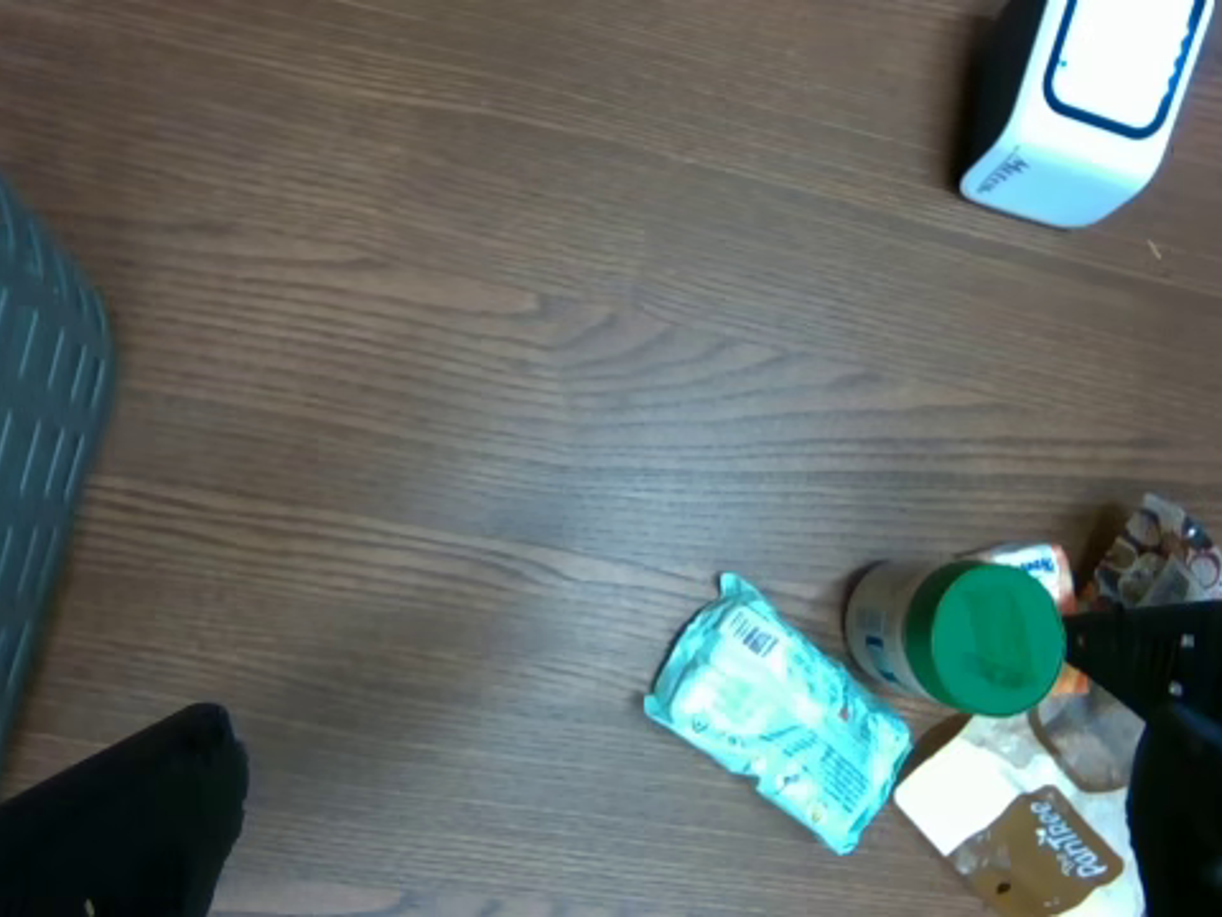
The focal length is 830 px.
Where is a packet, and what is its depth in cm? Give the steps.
Position in the image: (754, 696)
Edges: (683, 638), (889, 788)
Size in pixels = √((889 - 683)² + (788 - 638)²) = 255 px
Real size ≈ 12.0 cm
Depth = focal length · real size / size in pixels = 830 · 12.0 / 255 = 39.1 cm
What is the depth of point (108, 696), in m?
0.355
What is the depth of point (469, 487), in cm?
39.6
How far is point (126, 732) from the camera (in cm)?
35.6
